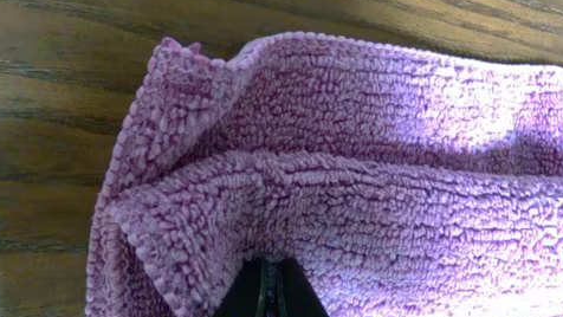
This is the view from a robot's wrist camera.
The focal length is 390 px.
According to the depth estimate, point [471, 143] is 12.0 cm from the camera.
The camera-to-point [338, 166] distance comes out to 9.5 cm.
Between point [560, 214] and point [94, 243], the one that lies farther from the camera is point [560, 214].
